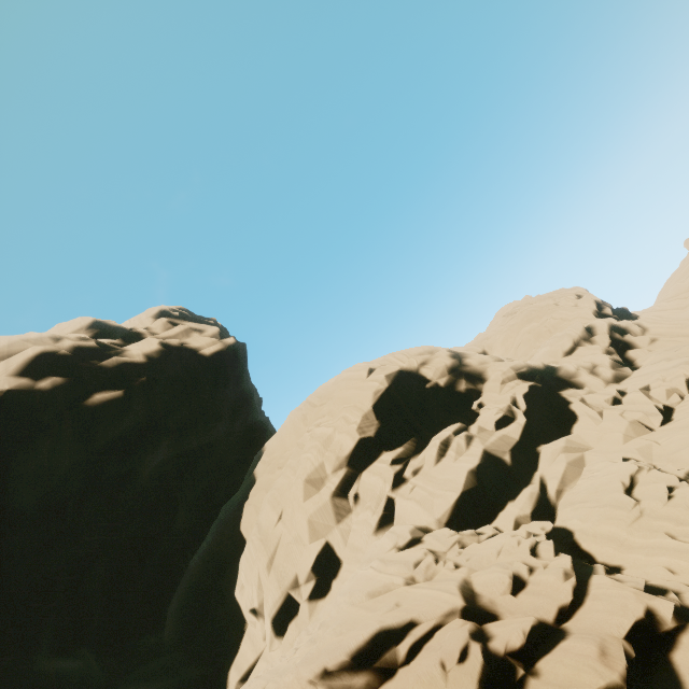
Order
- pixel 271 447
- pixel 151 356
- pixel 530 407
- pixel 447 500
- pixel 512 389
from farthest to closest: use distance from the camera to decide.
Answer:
1. pixel 151 356
2. pixel 271 447
3. pixel 512 389
4. pixel 530 407
5. pixel 447 500

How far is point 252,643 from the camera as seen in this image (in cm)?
1386

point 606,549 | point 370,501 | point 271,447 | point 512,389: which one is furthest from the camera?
point 271,447

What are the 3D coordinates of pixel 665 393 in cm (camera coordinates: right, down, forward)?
(1777, 271, 1905)

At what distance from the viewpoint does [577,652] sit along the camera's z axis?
242 inches

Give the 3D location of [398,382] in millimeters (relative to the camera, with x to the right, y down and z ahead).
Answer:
(2964, 2084, 18781)

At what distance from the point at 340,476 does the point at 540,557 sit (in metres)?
7.69

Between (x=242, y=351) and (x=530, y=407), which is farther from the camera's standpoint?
(x=242, y=351)

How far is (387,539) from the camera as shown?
37.3 ft

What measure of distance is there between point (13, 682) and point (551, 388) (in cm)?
2755

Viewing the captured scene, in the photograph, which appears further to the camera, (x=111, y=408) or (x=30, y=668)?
(x=111, y=408)

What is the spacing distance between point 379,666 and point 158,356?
2759 cm

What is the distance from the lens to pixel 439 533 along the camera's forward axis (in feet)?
37.3

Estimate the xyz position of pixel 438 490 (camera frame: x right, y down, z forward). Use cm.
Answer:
(358, 555, 1311)

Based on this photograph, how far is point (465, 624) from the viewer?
7129mm

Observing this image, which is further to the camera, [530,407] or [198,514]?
[198,514]

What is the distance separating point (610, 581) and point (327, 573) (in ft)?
30.1

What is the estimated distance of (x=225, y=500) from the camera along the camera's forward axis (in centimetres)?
2550

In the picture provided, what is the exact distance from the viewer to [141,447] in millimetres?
22641

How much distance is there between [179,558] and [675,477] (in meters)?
24.0

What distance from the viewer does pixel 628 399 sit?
1930cm

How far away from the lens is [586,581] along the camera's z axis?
26.4 ft

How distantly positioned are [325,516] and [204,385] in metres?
19.1
